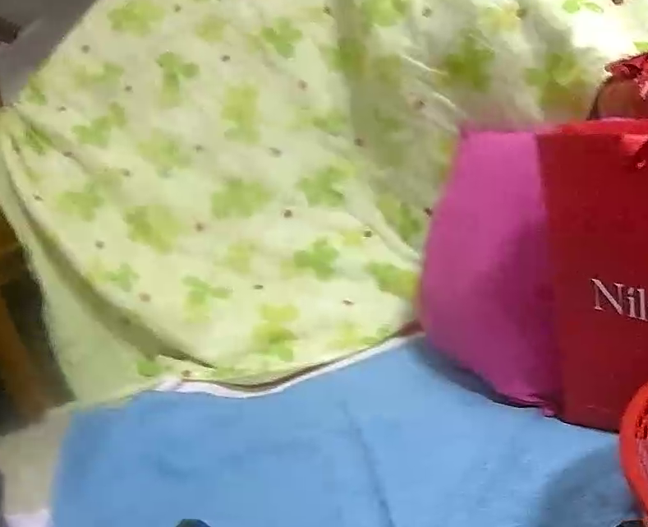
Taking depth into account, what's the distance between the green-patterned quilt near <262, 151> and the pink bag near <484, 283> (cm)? 67.3
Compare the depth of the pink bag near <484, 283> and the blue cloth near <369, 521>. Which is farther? pink bag
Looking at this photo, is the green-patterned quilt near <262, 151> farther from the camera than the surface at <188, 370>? yes
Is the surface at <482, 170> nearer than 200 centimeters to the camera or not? yes
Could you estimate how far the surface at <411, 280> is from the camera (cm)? 103.7
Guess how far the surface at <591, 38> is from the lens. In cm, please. 59.7
